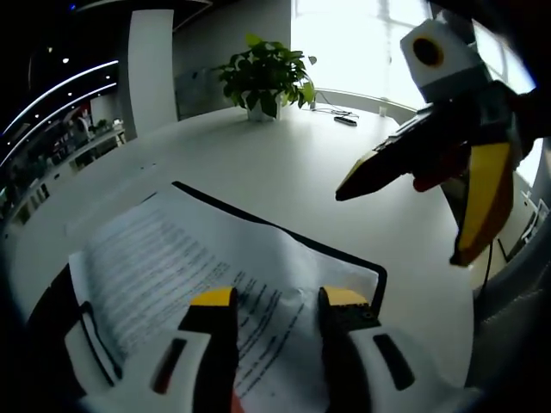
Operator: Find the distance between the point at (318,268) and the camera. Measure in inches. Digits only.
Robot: 5.2
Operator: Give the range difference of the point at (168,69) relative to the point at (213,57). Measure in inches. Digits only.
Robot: -10.2
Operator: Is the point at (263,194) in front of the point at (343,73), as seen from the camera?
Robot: Yes.
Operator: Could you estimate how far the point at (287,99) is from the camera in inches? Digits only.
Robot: 24.0
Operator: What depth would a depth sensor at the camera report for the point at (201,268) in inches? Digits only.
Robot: 5.4
